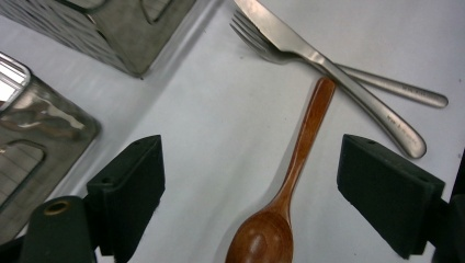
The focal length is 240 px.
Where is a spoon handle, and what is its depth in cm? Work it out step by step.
Location: (318, 104)
Opposite edges: (279, 211), (327, 77)
Size in the image = sqrt((327 - 279)^2 + (211 - 77)^2) = 142 px
True size ≈ 11.4 cm
Depth = focal length * true size / size in the image = 240 * 11.4 / 142 = 19.3 cm
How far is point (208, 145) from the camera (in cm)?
18.9
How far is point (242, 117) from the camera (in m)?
0.20
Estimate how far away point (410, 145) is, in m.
0.18
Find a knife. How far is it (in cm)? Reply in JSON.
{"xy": [276, 31], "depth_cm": 20.3}
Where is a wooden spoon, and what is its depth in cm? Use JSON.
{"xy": [262, 243], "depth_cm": 14.8}
